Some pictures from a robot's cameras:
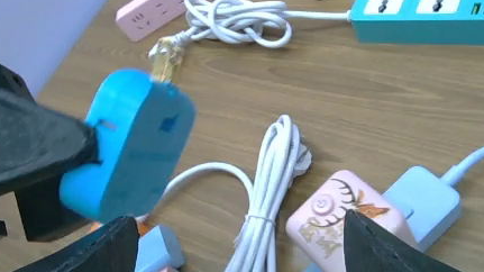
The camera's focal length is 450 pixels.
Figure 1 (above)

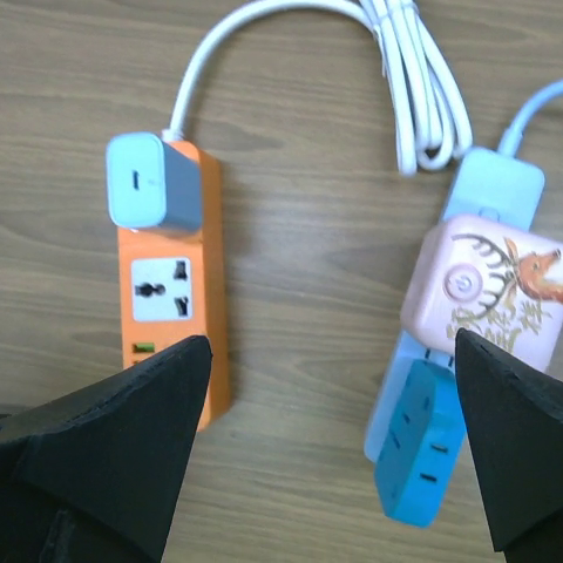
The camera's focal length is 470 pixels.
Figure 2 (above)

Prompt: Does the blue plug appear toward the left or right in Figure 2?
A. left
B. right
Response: B

